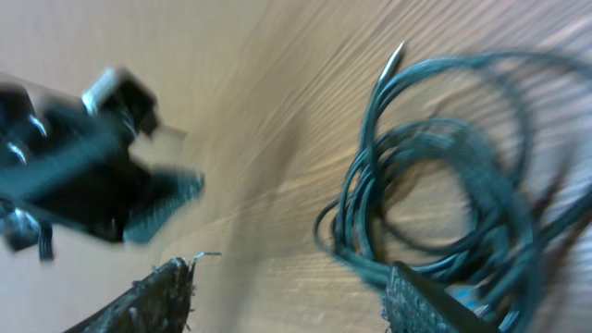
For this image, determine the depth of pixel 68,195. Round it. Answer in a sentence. The z-distance from the camera to pixel 68,195 is 20 centimeters.
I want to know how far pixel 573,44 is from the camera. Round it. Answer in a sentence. In this image, the depth of pixel 573,44 is roughly 14 centimeters.
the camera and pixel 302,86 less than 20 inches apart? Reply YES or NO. YES
